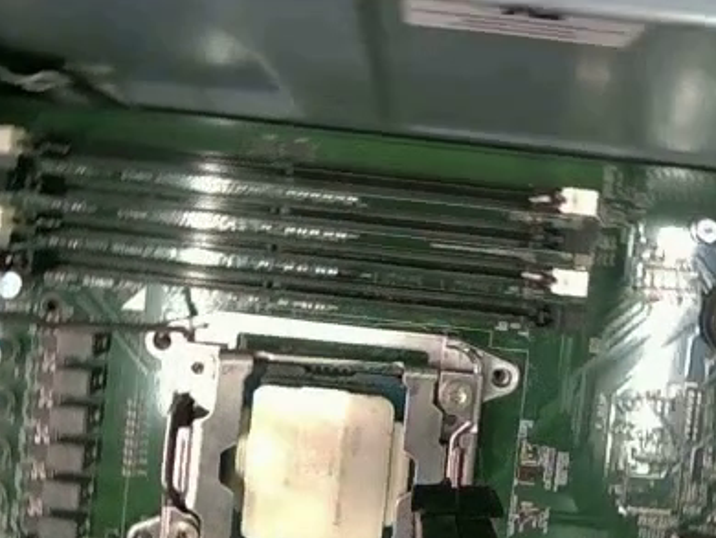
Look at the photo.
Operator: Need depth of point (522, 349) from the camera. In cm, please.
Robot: 20.3 centimetres from the camera.
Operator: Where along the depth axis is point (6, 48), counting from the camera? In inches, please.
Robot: It's 6.5 inches away.
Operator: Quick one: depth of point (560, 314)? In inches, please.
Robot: Looks like 7.4 inches.
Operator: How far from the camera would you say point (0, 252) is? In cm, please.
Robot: Point (0, 252) sits about 19.2 centimetres away.
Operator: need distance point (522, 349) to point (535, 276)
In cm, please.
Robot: Best guess: 2.2 centimetres.
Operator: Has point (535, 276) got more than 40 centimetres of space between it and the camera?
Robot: No.
